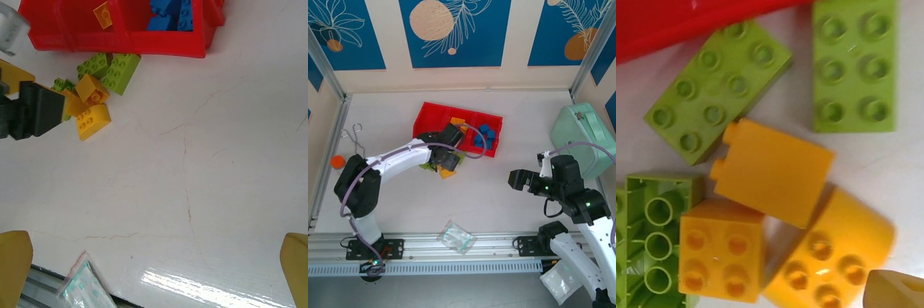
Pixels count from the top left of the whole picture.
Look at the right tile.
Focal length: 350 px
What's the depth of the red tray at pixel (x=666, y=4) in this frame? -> 123 millimetres.
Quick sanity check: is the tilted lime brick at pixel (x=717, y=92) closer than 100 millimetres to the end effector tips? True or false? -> True.
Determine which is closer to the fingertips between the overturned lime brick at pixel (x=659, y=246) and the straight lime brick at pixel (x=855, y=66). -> The overturned lime brick.
